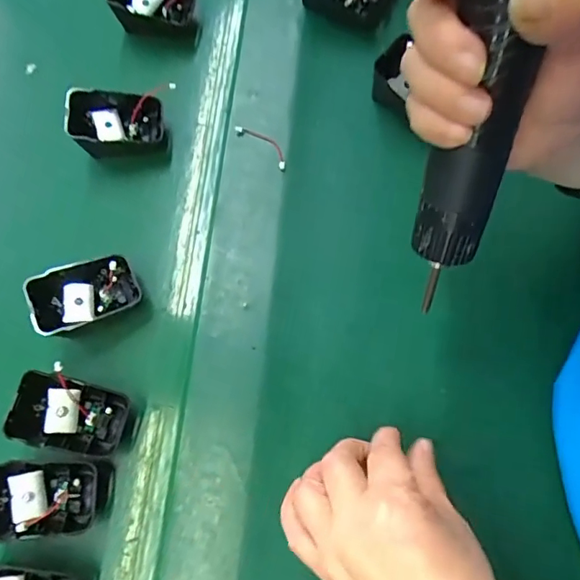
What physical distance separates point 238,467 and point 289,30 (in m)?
0.348

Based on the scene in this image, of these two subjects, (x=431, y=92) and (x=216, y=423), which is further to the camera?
(x=216, y=423)

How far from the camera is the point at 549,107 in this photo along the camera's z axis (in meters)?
0.210

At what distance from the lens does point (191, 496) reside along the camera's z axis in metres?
0.321

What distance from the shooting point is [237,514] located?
0.319 m

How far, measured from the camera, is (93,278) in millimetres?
357

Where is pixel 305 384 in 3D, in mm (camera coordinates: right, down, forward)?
(11, 67, 355)

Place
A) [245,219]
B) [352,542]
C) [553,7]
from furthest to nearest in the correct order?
1. [245,219]
2. [352,542]
3. [553,7]

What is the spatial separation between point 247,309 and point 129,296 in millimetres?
86

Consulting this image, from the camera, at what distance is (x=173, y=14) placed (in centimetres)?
42.2

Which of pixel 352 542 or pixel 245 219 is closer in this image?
pixel 352 542

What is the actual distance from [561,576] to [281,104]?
0.385m

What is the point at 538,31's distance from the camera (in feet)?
0.558

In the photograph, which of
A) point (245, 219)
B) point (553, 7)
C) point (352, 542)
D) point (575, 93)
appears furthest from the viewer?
point (245, 219)

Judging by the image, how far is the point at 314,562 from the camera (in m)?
0.252

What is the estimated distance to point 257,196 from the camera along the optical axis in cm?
38.0

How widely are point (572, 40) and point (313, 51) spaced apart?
272 mm

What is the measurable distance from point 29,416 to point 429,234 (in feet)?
0.878

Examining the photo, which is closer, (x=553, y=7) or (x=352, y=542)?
(x=553, y=7)

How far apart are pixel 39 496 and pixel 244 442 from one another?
13.2 cm

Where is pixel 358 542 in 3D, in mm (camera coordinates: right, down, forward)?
(32, 117, 233)

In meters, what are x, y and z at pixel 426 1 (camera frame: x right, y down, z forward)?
(0.053, -0.113, 0.194)

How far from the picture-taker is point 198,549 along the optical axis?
0.312 metres
